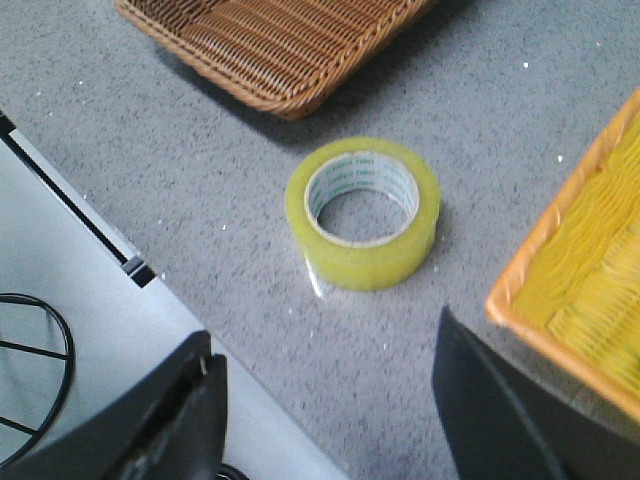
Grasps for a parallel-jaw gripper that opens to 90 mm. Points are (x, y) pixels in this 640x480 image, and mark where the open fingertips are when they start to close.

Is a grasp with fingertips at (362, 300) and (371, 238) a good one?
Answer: Yes

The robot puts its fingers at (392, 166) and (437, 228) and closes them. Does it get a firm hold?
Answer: No

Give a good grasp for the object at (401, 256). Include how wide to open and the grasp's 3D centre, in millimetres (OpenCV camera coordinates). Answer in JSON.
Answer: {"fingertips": [[393, 217], [450, 215]], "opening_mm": 42, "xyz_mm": [80, -9, 374]}

